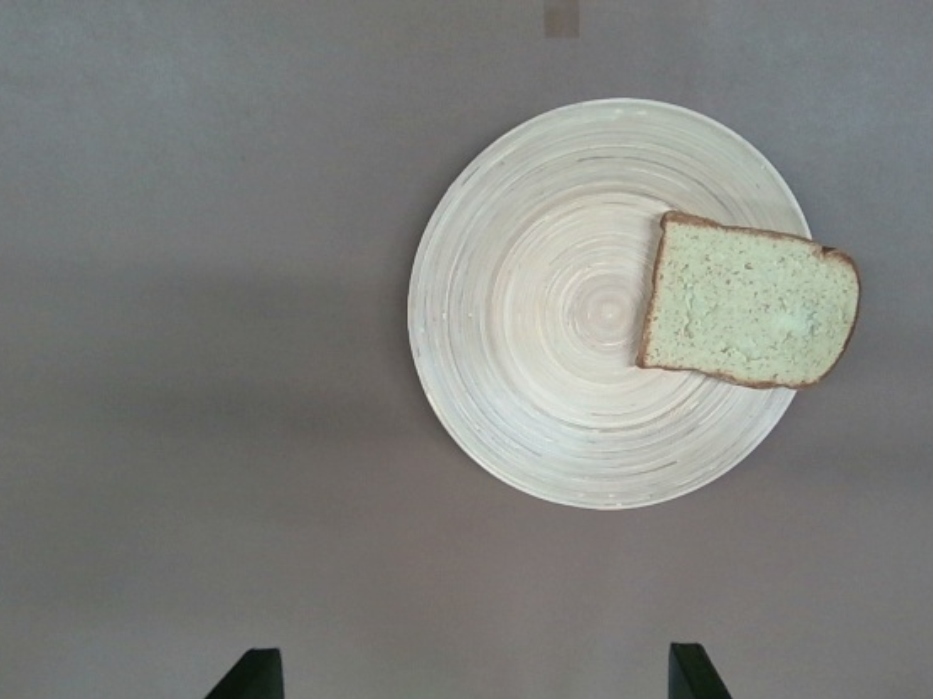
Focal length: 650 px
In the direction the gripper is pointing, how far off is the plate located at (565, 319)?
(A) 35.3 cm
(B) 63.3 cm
(A)
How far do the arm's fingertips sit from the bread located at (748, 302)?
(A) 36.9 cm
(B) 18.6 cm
(A)
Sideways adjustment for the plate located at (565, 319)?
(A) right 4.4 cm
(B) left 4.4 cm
(A)
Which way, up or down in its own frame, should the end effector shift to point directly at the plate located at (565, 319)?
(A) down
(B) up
(B)
